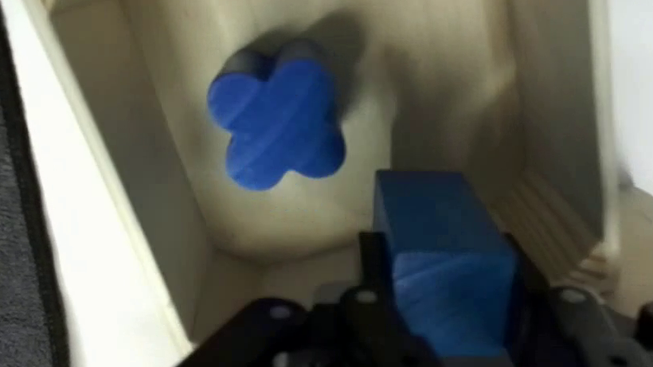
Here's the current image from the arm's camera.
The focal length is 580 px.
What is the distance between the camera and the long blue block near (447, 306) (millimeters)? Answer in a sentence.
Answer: From where the picture was taken, the long blue block near (447, 306) is about 145 mm away.
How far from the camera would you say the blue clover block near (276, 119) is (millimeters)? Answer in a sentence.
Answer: The distance between the camera and the blue clover block near (276, 119) comes out to 165 mm.
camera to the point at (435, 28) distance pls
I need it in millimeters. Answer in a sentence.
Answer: The distance between the camera and the point at (435, 28) comes out to 199 mm.
